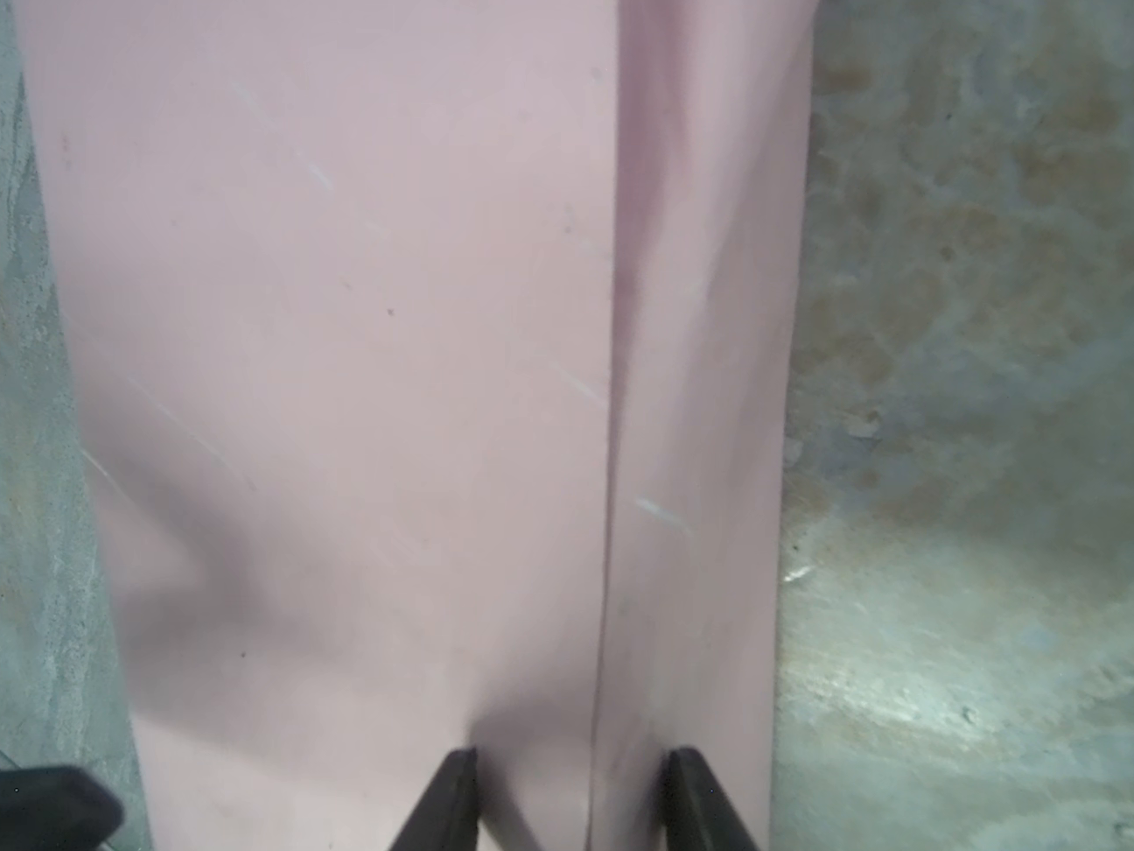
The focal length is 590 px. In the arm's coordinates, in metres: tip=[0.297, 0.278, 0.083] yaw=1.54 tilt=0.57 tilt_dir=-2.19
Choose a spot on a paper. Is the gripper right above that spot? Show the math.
Paper: at (368, 284)
Going straight down, the gripper lands at: (566, 783)
Offset right in the image ≈ -0.025 m
Offset up in the image ≈ 0.073 m
Image right, in the arm's axes = (cos(yaw), sin(yaw)) = (cos(1.54), sin(1.54)) = (0.031, 1.000)
Image up, in the arm's axes = (-sin(yaw), cos(yaw)) = (-1.000, 0.031)
Move = offset right × image right + offset up × image up = -0.025 × (0.031, 1.000) + 0.073 × (-1.000, 0.031) = (-0.074, -0.023) m
Goal = tip + move = (0.297, 0.278) + (-0.074, -0.023) = (0.223, 0.255) m
Distance to move = √((-0.074)² + (-0.023)²) = 0.077 m
Lined up (within 0.02 m)? 0.077 ≥ 0.02, so no
